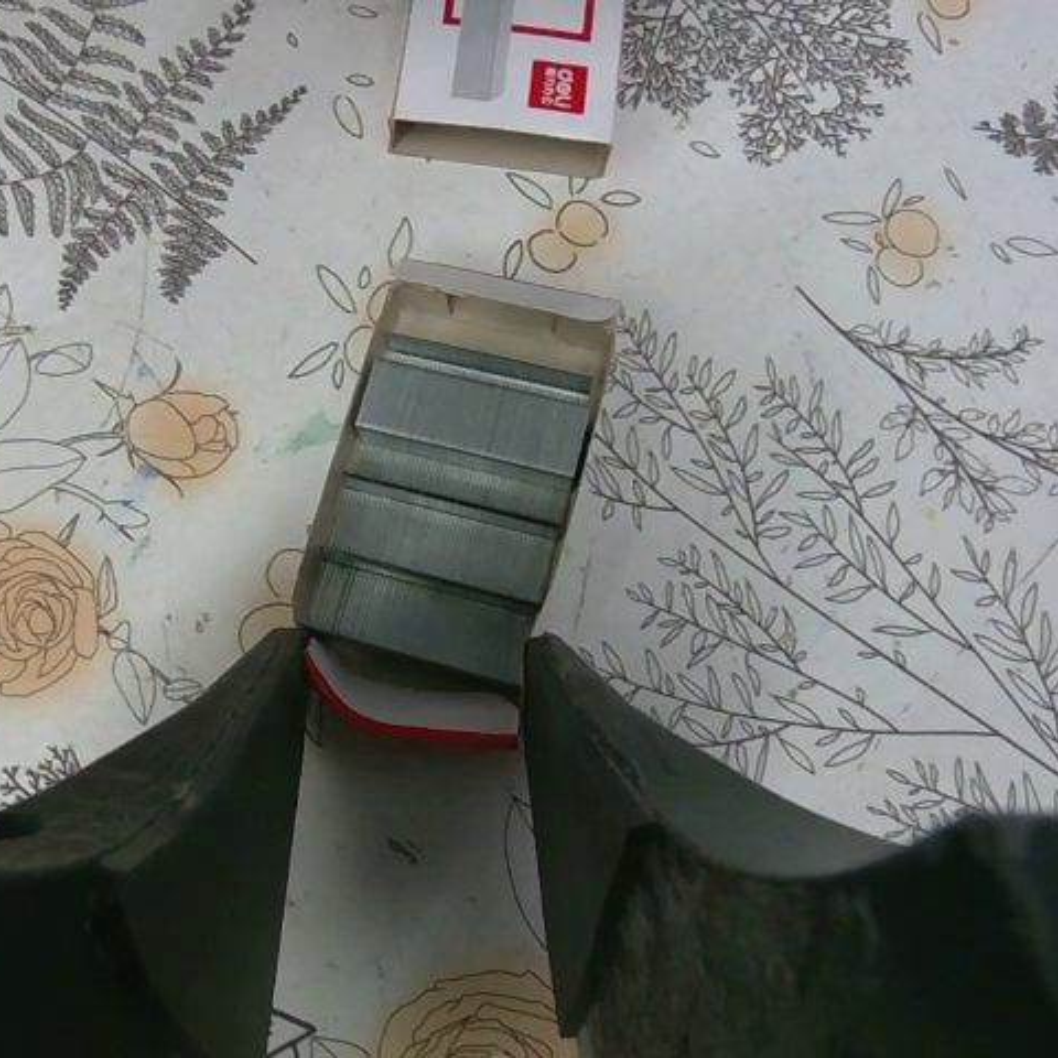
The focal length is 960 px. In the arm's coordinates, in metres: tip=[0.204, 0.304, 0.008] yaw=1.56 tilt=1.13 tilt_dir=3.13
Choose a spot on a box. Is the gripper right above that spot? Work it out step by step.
Box: pixel (510, 60)
Spot straight below the gripper: (414, 657)
Gap right in the picture ≈ 0.018 m
Gap up in the picture ≈ 0.104 m
Picture right, in the arm's axes = (cos(yaw), sin(yaw)) = (cos(1.56), sin(1.56)) = (0.011, 1.000)
Picture up, in the arm's axes = (-sin(yaw), cos(yaw)) = (-1.000, 0.011)
Move = gap right · picture right + gap up · picture up = 0.018 · (0.011, 1.000) + 0.104 · (-1.000, 0.011) = (-0.104, 0.019) m
New position = tip + move = (0.204, 0.304) + (-0.104, 0.019) = (0.100, 0.323) m
Distance to move = √((-0.104)² + 0.019²) = 0.106 m
Lined up (within 0.02 m)? 0.106 ≥ 0.02, so no
